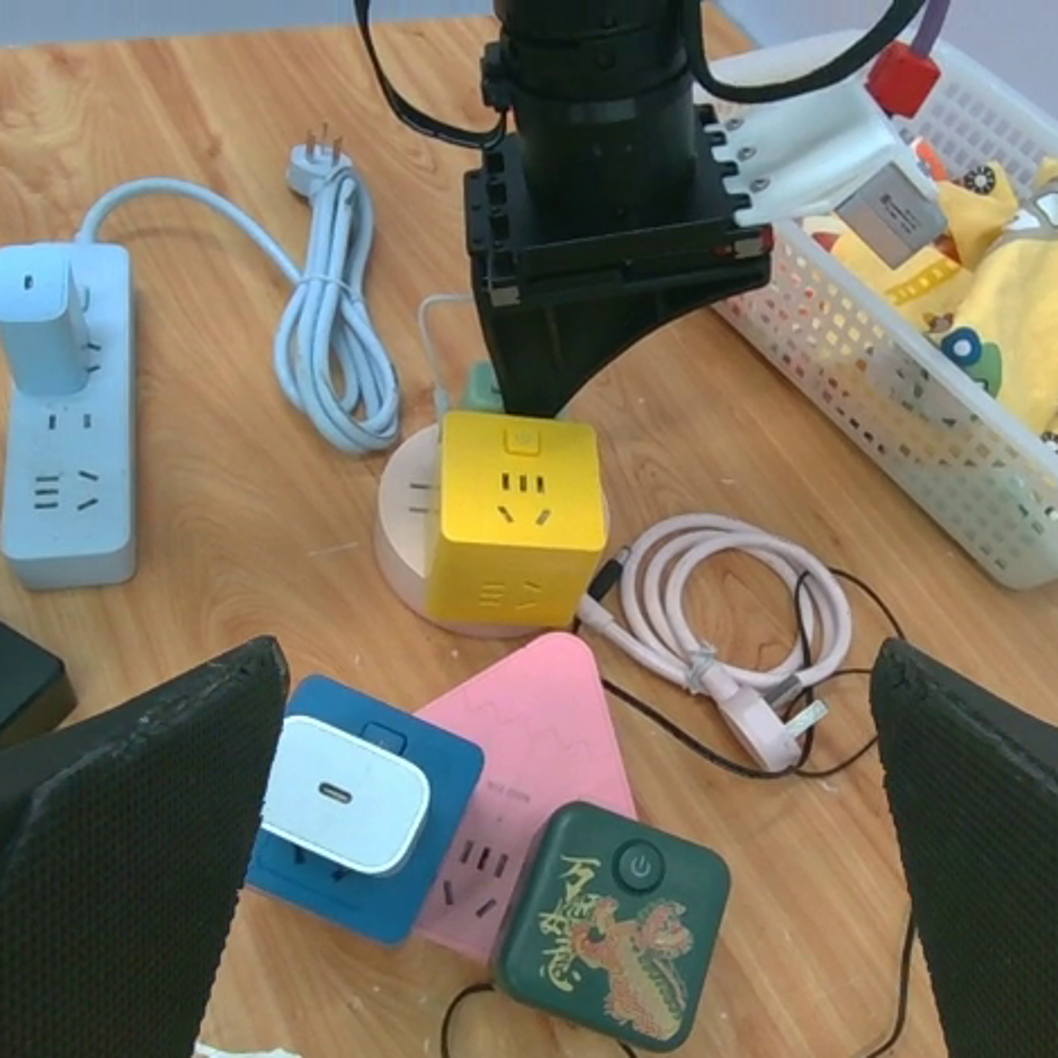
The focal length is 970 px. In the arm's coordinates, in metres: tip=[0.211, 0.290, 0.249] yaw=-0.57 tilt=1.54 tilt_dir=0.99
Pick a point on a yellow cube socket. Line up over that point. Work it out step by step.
Yellow cube socket: at (521, 530)
Going straight down, the gripper lands at: (412, 1004)
Offset right in the picture ≈ 0.010 m
Offset up in the picture ≈ 0.136 m
Picture right, in the arm's axes = (cos(yaw), sin(yaw)) = (cos(-0.57), sin(-0.57)) = (0.842, -0.540)
Picture up, in the arm's axes = (-sin(yaw), cos(yaw)) = (0.540, 0.842)
Move = offset right * picture right + offset up * picture up = 0.010 * (0.842, -0.540) + 0.136 * (0.540, 0.842) = (0.082, 0.109) m
Goal = tip + move = (0.211, 0.290) + (0.082, 0.109) = (0.293, 0.399) m
Distance to move = sqrt(0.082^2 + 0.109^2) = 0.136 m
Already lined up (within 0.02 m)? 0.136 >= 0.02, so no
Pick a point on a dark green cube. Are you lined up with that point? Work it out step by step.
Dark green cube: at (606, 944)
Going straight down, the gripper lands at: (412, 1004)
Offset right in the picture ≈ 0.044 m
Offset up in the picture ≈ -0.002 m
Picture right, in the arm's axes = (cos(yaw), sin(yaw)) = (cos(-0.57), sin(-0.57)) = (0.842, -0.540)
Picture up, in the arm's axes = (-sin(yaw), cos(yaw)) = (0.540, 0.842)
Move = offset right * picture right + offset up * picture up = 0.044 * (0.842, -0.540) + (-0.002) * (0.540, 0.842) = (0.036, -0.025) m
Goal = tip + move = (0.211, 0.290) + (0.036, -0.025) = (0.247, 0.265) m
Distance to move = sqrt(0.036^2 + (-0.025)^2) = 0.044 m
Lined up (within 0.02 m)? 0.044 >= 0.02, so no
